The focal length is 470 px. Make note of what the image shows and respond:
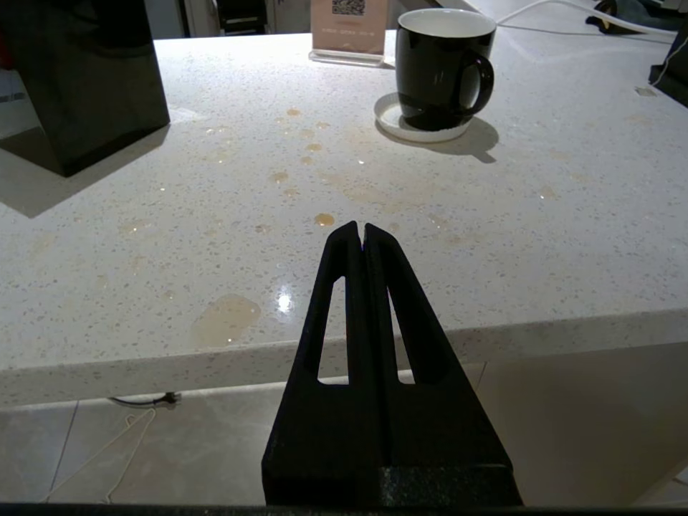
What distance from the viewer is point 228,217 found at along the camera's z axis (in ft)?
1.234

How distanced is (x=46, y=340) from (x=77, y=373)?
0.033m

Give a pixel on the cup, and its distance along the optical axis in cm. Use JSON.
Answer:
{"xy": [442, 67], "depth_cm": 44.2}

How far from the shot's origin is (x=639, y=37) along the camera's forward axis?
73.3 cm

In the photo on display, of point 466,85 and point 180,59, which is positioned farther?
point 180,59

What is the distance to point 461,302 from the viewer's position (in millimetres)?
314

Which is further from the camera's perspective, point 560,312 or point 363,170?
point 363,170

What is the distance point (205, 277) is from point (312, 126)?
0.791 feet

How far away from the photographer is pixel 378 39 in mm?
634

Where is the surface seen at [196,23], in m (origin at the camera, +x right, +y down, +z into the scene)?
(-0.562, -0.886, 1.749)

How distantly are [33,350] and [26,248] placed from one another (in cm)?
10.8

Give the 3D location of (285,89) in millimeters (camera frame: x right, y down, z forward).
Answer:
(-73, -206, 573)

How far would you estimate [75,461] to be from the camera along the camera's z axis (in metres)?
1.078

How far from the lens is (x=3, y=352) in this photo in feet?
0.889

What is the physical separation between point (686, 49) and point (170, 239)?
596 mm

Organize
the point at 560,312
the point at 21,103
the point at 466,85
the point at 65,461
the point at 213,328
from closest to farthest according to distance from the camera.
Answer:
the point at 213,328 < the point at 560,312 < the point at 21,103 < the point at 466,85 < the point at 65,461

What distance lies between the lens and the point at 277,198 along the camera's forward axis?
0.399m

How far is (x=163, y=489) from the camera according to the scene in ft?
3.425
